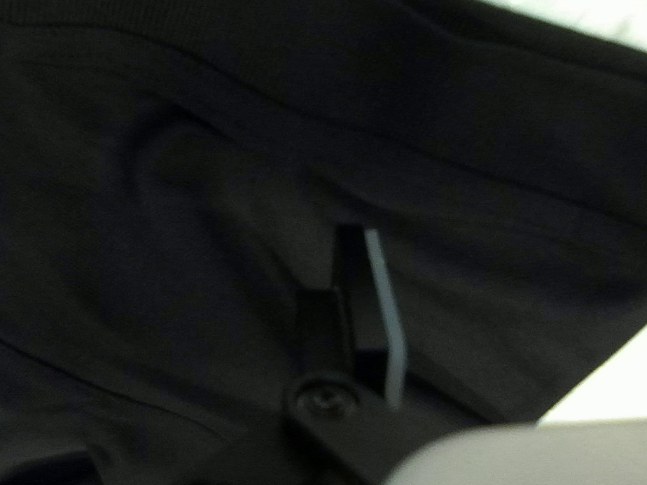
Which has the lower depth value, the surface at 262,43 or the surface at 314,320? Answer in a sentence. -> The surface at 314,320 is in front.
Tell me how far into the scene the sleeve @ 435,115 sits, measured from the camera. Answer in a sentence. -> I'd say 6.2 inches.
The surface at 614,319 closer than the surface at 253,406? -> yes
Q: distance between the surface at 262,43 and the surface at 253,406? Answer in a sentence. -> It comes to 4.3 inches.
How much distance lies between the surface at 40,134 and the sleeve @ 435,115, point to point? Tell me briefly. -> About 3.5 inches.
